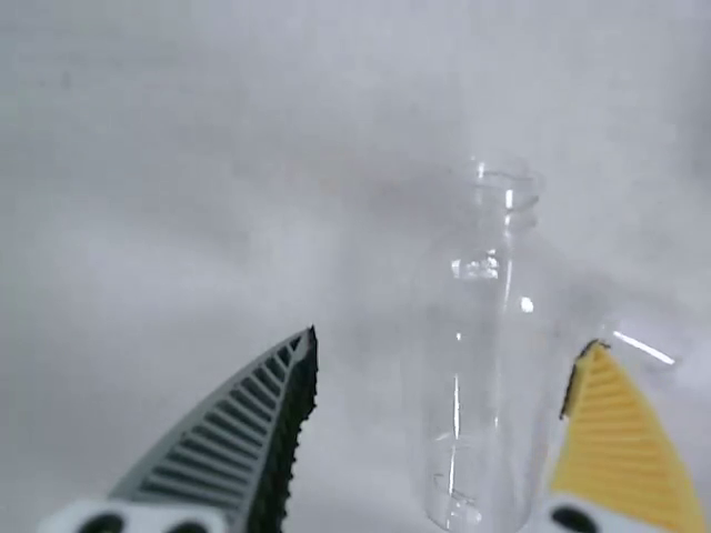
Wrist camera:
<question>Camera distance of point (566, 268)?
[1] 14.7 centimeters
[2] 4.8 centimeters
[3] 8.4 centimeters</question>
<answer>[1]</answer>
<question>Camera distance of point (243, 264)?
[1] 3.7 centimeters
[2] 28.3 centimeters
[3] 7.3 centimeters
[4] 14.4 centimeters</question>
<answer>[4]</answer>
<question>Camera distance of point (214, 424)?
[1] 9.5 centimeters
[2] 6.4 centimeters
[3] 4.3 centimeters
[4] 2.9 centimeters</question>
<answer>[1]</answer>
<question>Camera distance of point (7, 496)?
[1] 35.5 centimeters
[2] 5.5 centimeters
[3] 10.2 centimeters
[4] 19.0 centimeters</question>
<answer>[4]</answer>
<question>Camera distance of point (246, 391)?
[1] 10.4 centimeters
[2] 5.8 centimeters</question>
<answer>[1]</answer>
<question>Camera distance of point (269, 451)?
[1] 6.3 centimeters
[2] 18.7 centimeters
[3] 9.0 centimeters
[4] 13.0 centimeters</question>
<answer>[3]</answer>
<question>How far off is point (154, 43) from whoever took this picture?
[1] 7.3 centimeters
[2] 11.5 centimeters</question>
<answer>[2]</answer>
